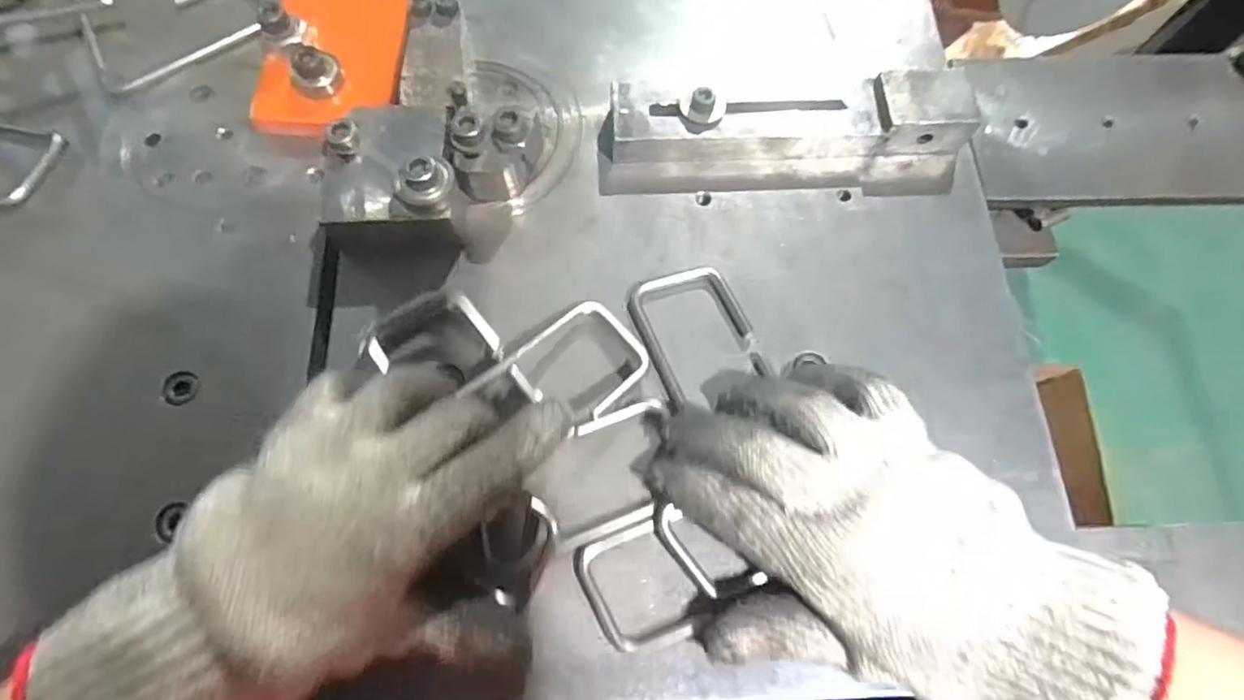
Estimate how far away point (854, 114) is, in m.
0.330
